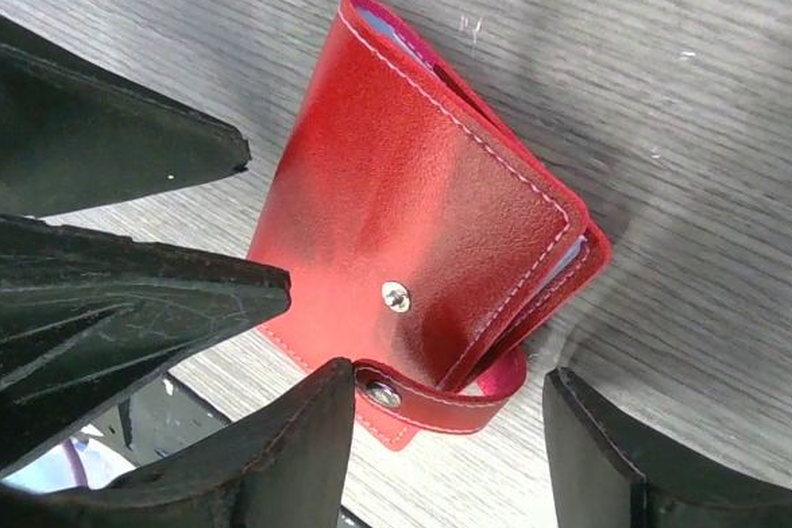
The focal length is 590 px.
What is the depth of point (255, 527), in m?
0.078
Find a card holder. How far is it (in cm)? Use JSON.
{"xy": [418, 220], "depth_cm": 13.3}
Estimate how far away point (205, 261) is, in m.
0.126
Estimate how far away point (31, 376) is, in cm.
12.3
